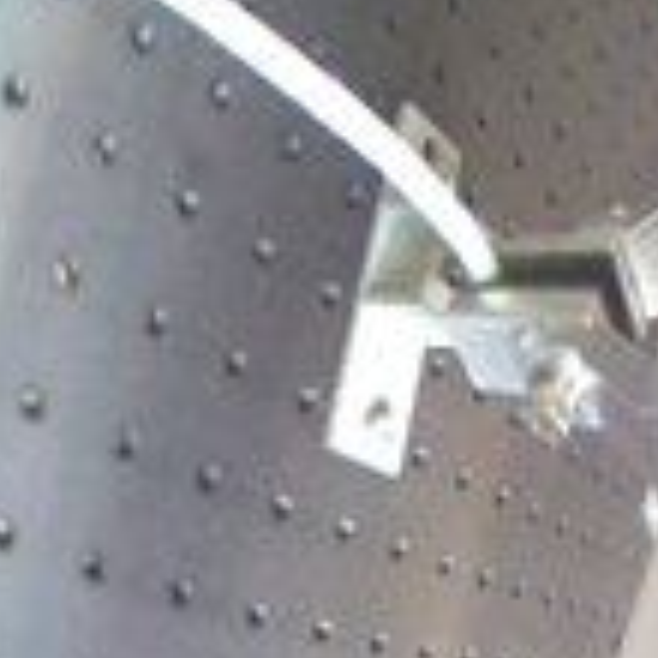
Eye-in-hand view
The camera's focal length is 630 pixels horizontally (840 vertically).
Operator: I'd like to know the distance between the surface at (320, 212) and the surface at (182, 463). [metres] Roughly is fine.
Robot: Straight line: 0.07 metres.
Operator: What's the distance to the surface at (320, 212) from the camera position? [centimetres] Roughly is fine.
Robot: The depth is 19 centimetres.
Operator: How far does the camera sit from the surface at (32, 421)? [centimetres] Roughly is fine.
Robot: Around 14 centimetres.
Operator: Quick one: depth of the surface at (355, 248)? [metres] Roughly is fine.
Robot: Maybe 0.20 metres.
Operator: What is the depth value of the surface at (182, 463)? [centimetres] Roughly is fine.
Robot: 16 centimetres or so.
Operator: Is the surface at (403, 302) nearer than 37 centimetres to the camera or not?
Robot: yes
